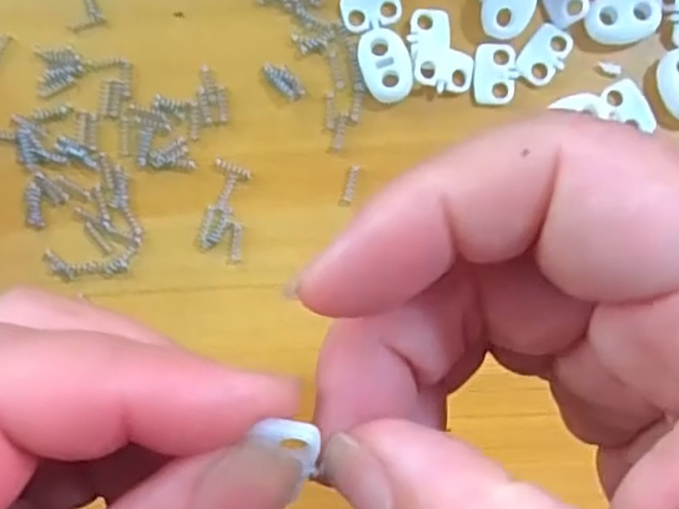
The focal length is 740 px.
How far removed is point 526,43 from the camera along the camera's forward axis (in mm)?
224

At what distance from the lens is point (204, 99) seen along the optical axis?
0.750 ft

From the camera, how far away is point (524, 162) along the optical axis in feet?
0.298

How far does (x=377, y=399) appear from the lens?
0.113 meters

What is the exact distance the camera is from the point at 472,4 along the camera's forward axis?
0.746 ft

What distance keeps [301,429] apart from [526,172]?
0.049m

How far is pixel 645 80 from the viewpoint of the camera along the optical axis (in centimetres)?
22.2

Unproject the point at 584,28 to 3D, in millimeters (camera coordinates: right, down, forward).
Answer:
(75, -69, 222)

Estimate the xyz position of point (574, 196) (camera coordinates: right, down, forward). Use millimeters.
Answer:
(29, -7, 89)

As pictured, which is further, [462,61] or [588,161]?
[462,61]

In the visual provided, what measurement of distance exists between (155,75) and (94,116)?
0.023 metres

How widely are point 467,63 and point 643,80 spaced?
5.4 cm

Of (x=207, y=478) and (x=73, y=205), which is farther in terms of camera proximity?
(x=73, y=205)

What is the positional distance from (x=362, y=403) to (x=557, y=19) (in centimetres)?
15.8

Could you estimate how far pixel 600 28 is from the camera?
22.0cm

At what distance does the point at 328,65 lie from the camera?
228mm

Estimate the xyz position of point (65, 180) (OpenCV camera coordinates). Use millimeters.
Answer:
(-84, -23, 230)

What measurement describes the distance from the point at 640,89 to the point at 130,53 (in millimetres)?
158

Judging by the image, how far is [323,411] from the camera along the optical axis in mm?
113

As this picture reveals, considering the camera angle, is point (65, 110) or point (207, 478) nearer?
point (207, 478)

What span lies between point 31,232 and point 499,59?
0.154 metres
